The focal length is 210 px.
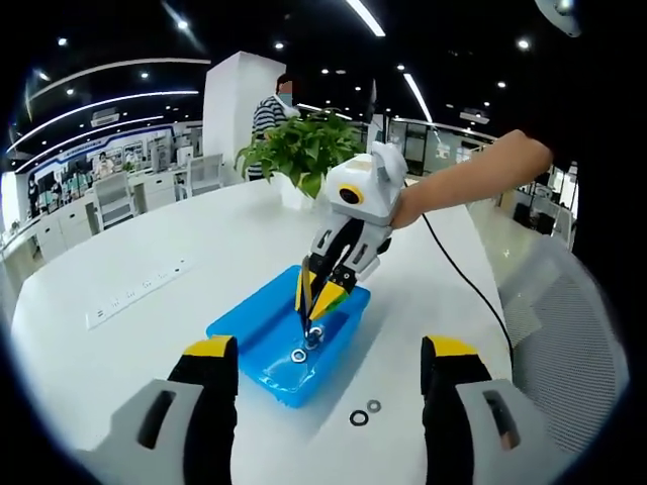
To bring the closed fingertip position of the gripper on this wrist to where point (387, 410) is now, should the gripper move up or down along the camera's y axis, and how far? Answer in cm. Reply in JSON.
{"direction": "down", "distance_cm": 11.2}

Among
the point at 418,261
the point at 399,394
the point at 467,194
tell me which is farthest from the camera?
the point at 418,261

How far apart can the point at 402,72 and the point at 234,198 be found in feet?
14.21

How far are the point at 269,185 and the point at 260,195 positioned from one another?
226mm

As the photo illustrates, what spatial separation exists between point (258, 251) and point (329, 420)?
14.41 inches

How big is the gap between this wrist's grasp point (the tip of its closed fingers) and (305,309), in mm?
106

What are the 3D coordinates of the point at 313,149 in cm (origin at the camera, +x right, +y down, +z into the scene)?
(-3.8, -24.9, 52.3)

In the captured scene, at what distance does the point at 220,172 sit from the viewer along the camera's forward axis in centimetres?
229.0

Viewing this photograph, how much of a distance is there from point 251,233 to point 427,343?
0.51 metres

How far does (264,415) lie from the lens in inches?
6.00

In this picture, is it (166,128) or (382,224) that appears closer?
(382,224)

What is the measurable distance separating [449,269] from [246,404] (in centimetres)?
44.8

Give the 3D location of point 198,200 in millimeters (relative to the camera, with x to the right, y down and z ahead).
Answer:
(-577, -192, 813)

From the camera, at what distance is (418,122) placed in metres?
4.95

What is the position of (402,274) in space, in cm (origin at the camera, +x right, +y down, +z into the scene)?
(14.5, 5.9, 39.5)

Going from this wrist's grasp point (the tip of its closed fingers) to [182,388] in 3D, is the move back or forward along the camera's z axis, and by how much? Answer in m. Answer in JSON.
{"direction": "back", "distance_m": 0.070}

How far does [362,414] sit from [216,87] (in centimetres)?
391.3

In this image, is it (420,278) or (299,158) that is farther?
(299,158)

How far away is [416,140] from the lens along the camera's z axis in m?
5.23

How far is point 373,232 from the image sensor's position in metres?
0.24

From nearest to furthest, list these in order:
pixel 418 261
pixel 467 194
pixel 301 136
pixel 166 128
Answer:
pixel 467 194 < pixel 418 261 < pixel 301 136 < pixel 166 128

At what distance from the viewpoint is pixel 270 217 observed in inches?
25.07

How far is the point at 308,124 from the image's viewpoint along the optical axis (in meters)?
0.61

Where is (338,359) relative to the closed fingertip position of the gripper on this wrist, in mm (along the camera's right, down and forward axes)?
(8, 77, 109)

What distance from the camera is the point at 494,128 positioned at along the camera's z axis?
12.840 feet

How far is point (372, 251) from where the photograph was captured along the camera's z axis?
0.748 ft

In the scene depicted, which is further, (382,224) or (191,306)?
(191,306)
